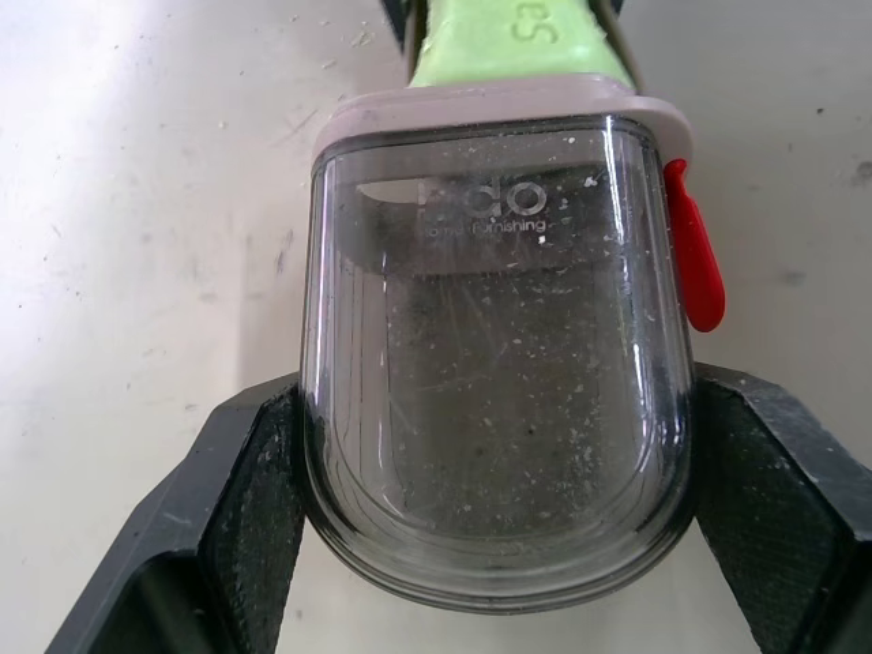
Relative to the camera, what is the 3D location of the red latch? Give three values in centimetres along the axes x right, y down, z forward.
(4.3, -1.3, 8.9)

